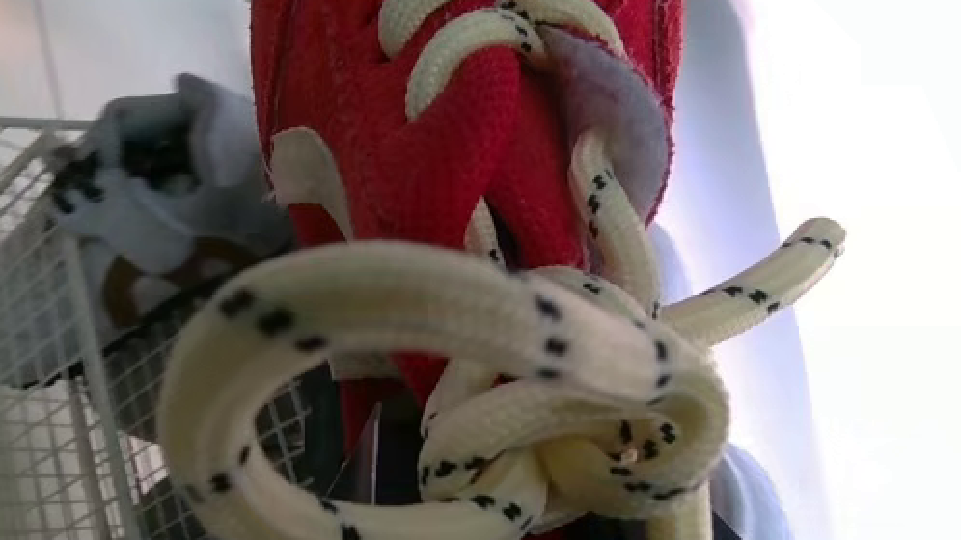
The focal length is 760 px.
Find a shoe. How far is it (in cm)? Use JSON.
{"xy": [161, 203], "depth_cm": 24.7}
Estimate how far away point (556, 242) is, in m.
0.07
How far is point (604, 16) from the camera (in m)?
0.08
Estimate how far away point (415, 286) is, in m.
0.05
